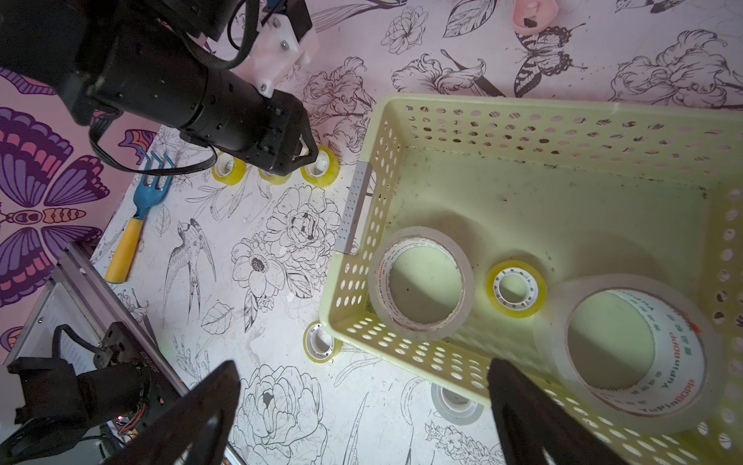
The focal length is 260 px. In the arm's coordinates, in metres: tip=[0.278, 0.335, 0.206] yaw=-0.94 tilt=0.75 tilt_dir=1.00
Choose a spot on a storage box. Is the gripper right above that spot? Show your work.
Storage box: pixel (523, 107)
Going straight down, the gripper lands at: (418, 329)
Error right in the image: about 0.092 m
Error up in the image: about 0.163 m
Image right, in the arm's axes = (cos(yaw), sin(yaw)) = (cos(-0.94), sin(-0.94)) = (0.590, -0.808)
Image up, in the arm's axes = (-sin(yaw), cos(yaw)) = (0.808, 0.590)
Move = error right * image right + error up * image up = 0.092 * (0.590, -0.808) + 0.163 * (0.808, 0.590) = (0.186, 0.022) m
Target = tip + move = (0.278, 0.335) + (0.186, 0.022) = (0.464, 0.357) m
Length of the move = sqrt(0.186^2 + 0.022^2) = 0.187 m
Lined up (within 0.02 m)? 0.187 >= 0.02, so no
